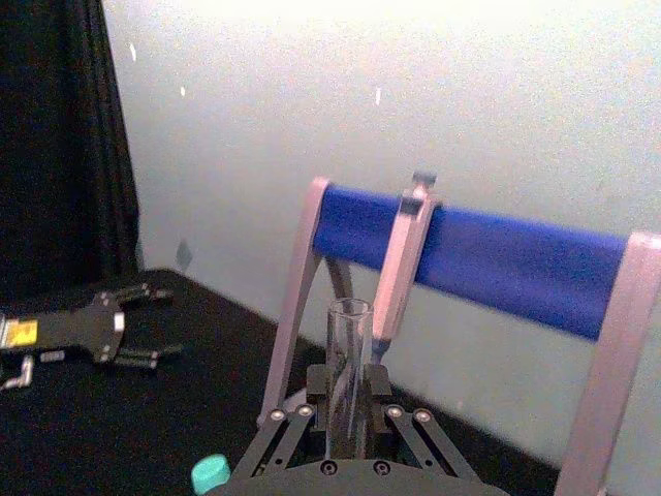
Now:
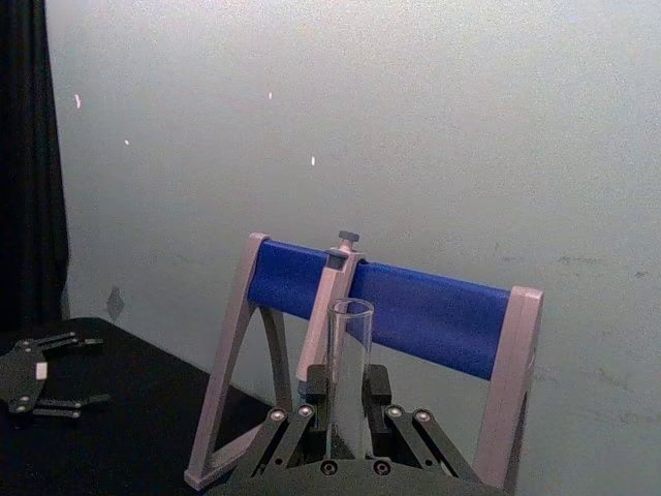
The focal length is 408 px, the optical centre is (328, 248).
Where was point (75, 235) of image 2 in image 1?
[143, 190]
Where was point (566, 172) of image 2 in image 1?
out of view
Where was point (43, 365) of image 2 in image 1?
[121, 316]
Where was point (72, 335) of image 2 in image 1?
[144, 288]
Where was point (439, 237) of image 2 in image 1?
[527, 177]
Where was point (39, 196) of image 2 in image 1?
[108, 154]
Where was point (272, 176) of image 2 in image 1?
[333, 117]
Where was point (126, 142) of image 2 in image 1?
[183, 91]
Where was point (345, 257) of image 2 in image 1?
[420, 204]
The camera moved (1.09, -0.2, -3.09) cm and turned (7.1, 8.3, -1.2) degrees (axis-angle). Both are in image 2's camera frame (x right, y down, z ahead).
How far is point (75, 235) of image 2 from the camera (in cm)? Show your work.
Same point in image 1: (143, 190)
Lens distortion: small
Without the rotation = (143, 190) rotated by (-7.1, -8.3, 1.2) degrees = (70, 234)
Parallax in x = 70 - 75 = -5 px, too small to triangulate
Depth by eye ≈ 90.1 cm
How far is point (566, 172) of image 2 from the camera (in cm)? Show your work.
Same point in image 1: out of view, so can't triangulate
Depth by eye ≈ 36.6 cm
